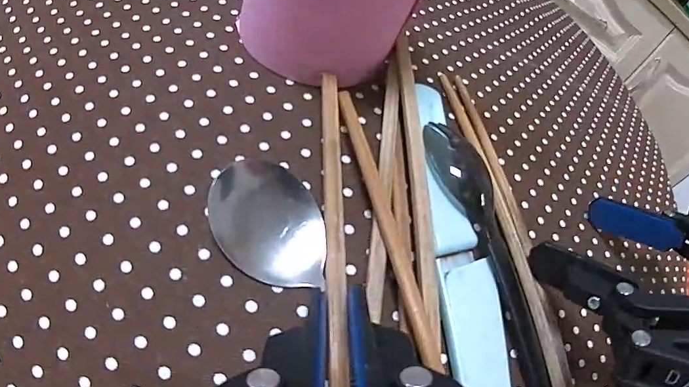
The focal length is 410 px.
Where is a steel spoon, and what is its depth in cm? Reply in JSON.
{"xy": [264, 225], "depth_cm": 14.1}
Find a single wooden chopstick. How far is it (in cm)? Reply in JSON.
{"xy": [333, 180], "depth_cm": 15.1}
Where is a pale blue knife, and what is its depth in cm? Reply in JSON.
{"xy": [468, 324], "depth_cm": 14.1}
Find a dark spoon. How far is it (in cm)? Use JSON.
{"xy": [468, 180], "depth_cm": 16.9}
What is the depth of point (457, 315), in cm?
14.2
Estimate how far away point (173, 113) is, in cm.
15.6
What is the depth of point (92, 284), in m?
0.114
